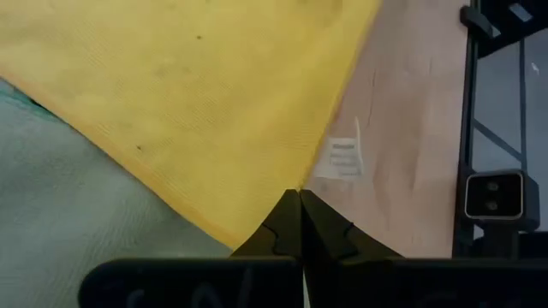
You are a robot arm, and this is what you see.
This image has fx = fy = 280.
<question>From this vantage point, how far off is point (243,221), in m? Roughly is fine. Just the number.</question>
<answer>0.16</answer>
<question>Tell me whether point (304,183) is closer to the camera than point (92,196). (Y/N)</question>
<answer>N</answer>
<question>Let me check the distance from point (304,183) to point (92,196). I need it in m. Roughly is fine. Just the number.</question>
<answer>0.13</answer>
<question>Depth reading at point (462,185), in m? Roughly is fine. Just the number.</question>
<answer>0.27</answer>
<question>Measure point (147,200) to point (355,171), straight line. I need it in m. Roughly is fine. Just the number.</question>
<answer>0.15</answer>
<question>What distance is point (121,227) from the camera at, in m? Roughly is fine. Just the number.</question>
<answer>0.13</answer>
